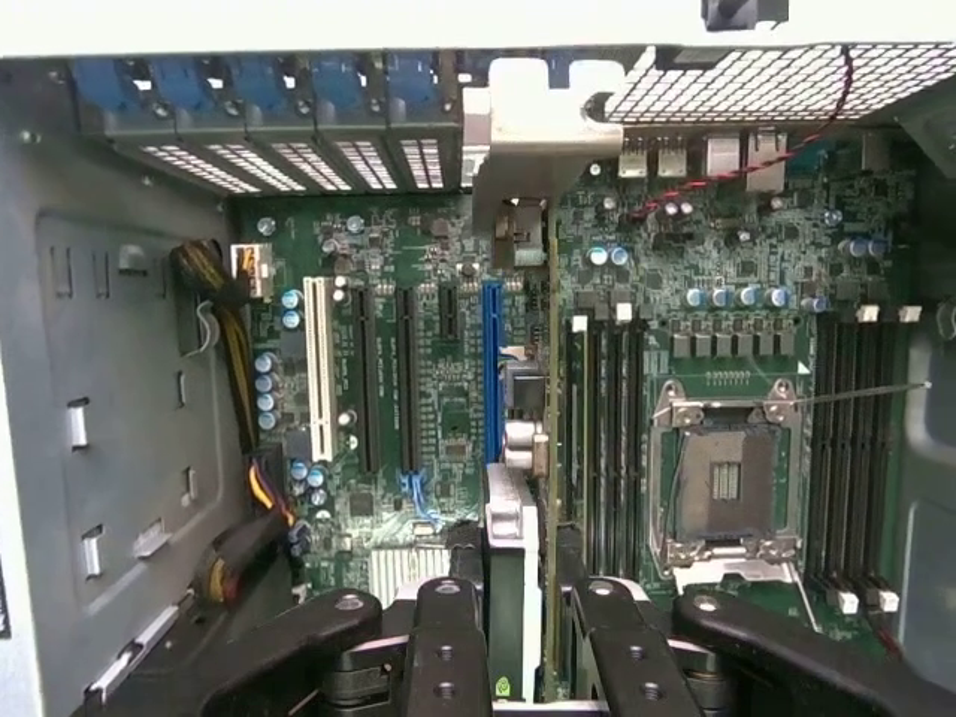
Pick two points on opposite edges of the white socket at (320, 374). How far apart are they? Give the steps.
Physical span ≈ 8.5 cm
Opposite edges: (317, 276), (324, 460)
Span in the image = √((324 - 317)² + (460 - 276)²) = 184 px
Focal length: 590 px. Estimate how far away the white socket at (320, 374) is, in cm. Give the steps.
Depth = focal length × physical span / span in the image = 590 × 8.5 / 184 = 27.3 cm
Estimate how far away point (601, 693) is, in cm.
7.7
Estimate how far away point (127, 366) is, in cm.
19.1
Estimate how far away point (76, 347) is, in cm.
16.5
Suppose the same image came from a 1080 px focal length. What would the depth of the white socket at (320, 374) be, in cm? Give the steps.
Depth = focal length × physical span / span in the image = 1080 × 8.5 / 184 = 49.9 cm
